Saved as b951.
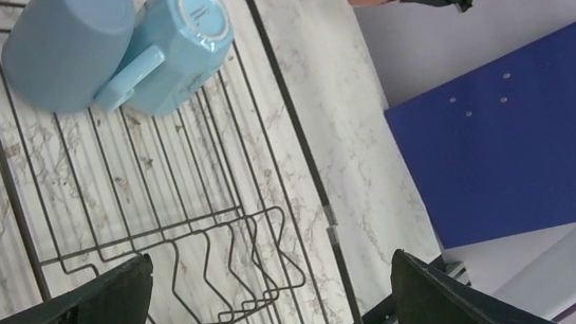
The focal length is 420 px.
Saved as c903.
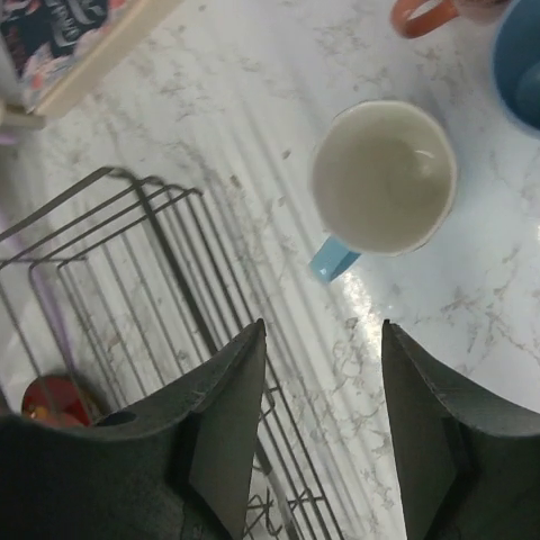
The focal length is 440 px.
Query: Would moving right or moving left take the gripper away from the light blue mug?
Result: left
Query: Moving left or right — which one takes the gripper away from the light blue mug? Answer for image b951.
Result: right
